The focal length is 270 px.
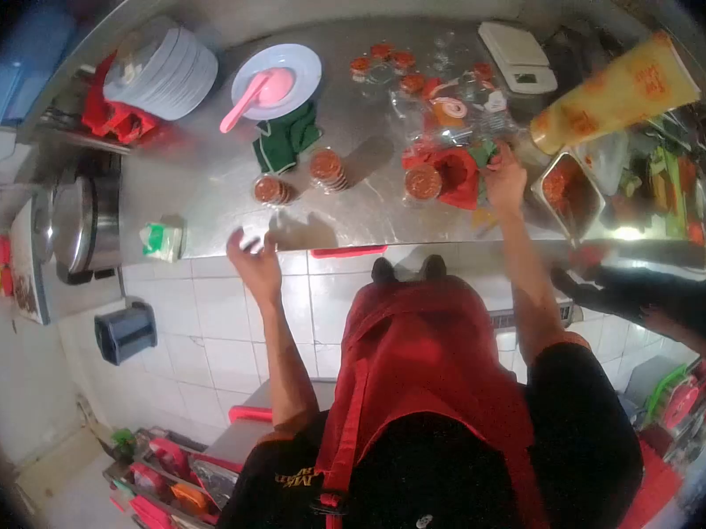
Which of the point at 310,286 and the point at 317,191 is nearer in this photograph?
the point at 317,191

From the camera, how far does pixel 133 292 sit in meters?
1.573

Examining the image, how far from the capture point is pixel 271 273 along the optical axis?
17.50 inches

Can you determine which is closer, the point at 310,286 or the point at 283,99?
the point at 283,99

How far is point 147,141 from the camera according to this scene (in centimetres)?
58.3

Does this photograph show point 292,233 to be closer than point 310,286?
Yes

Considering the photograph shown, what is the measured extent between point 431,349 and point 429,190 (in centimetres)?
24.0

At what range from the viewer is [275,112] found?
0.523 meters

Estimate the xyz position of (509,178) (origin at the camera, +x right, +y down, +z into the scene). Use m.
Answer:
(0.283, -0.156, 0.416)

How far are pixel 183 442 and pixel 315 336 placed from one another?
1.752m

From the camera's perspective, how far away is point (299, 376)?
0.427 metres

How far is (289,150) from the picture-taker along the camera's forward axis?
535 millimetres

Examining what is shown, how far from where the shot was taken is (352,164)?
55.1 cm

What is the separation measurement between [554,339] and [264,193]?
0.551 m

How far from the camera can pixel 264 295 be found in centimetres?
43.6

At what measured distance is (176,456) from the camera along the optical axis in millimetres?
1452

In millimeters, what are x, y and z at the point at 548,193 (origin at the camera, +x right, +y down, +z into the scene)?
(423, -155, 465)

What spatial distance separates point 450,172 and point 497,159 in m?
0.105

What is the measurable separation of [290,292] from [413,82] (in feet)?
4.228

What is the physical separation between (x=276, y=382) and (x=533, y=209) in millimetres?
639

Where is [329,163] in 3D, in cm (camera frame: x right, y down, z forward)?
(-3.8, -16.2, 41.5)
